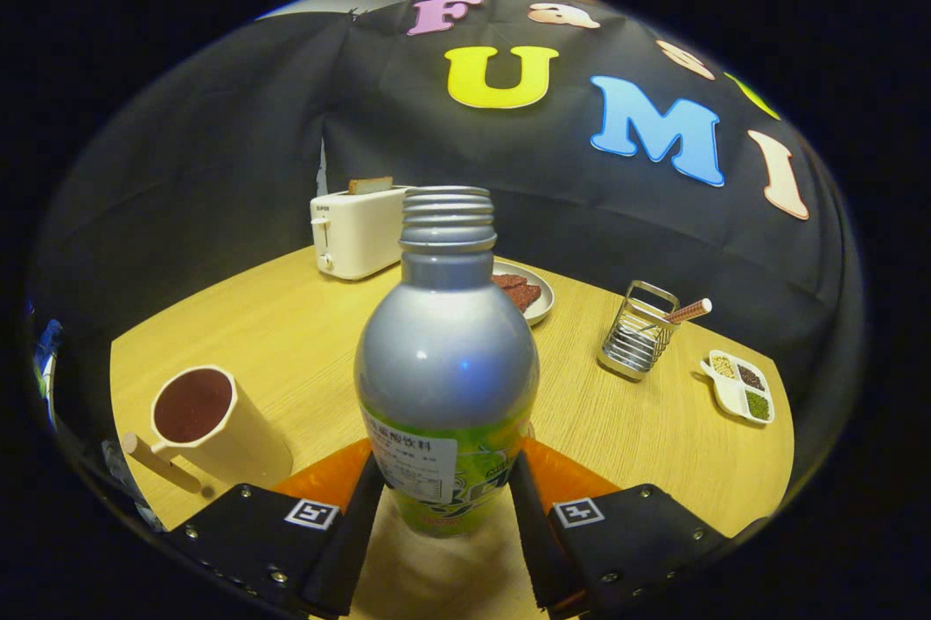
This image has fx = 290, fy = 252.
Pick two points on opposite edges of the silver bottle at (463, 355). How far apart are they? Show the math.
Physical span ≈ 5.7 cm
Edges: (355, 374), (535, 344)
Span in pixels = √((535 − 355)² + (374 − 344)²) = 182 px
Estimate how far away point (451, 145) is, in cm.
59.3
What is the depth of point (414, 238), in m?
0.076
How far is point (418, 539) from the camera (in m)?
0.147
